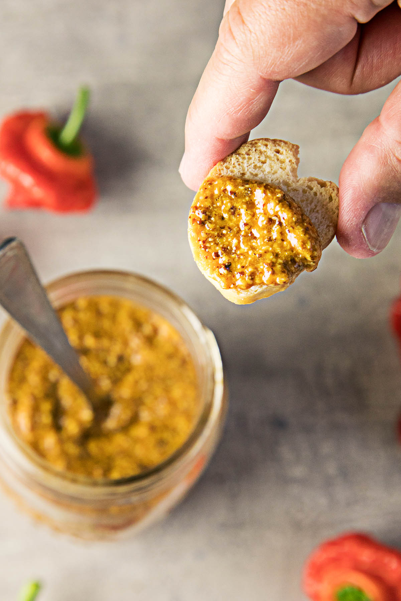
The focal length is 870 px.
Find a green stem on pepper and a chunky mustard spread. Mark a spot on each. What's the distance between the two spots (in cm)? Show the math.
Green stem on pepper: at (74, 119), depth ≈ 29.6 cm
Chunky mustard spread: at (119, 377), depth ≈ 27.6 cm
Difference across the image ≈ 8.8 cm
Depth difference = 29.6 - 27.6 = 2.0 cm
Total distance = √(difference across the image² + depth difference²) = √(8.8² + 2.0²) = 9.0 cm
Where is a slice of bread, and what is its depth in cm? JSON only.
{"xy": [287, 179], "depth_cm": 22.2}
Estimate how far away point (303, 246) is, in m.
0.21
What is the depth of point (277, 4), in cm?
20.7
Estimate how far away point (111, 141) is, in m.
0.32
